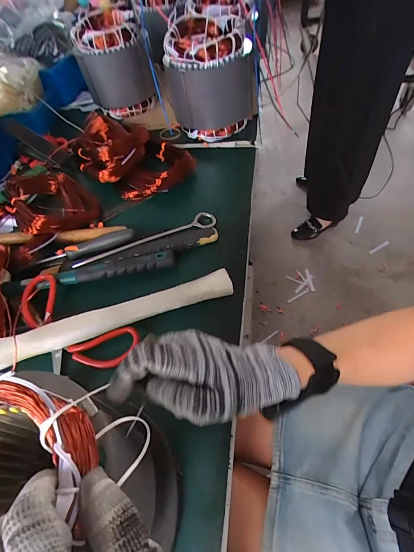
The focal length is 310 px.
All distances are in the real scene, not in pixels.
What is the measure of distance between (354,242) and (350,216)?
0.469 feet

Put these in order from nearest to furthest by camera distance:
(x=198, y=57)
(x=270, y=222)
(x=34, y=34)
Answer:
1. (x=198, y=57)
2. (x=34, y=34)
3. (x=270, y=222)

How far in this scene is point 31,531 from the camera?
13.4 cm

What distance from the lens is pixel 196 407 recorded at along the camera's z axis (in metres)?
0.233

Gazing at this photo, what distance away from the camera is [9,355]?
0.358 metres

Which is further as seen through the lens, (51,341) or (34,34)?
(34,34)

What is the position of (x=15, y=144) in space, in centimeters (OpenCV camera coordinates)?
(-38.9, -26.7, 63.2)

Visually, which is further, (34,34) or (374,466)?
(34,34)

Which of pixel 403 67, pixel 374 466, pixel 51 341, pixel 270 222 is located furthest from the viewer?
pixel 270 222

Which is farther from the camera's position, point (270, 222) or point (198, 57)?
point (270, 222)

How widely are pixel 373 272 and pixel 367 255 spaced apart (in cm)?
7.4

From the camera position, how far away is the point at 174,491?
0.945 feet

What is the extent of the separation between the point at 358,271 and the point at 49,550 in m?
1.375

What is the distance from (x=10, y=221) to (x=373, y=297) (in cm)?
124.8

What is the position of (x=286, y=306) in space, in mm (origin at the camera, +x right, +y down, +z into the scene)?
(313, 121, 1219)

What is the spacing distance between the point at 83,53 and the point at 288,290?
0.997m

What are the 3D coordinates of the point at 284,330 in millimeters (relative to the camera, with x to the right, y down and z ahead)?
(293, 205, 1170)

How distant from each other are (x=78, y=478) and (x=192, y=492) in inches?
6.74

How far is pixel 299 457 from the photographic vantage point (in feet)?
1.469

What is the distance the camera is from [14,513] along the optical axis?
139mm

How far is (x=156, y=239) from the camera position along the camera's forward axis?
464 mm

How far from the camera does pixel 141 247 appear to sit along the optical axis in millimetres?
457

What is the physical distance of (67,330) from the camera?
1.235 ft
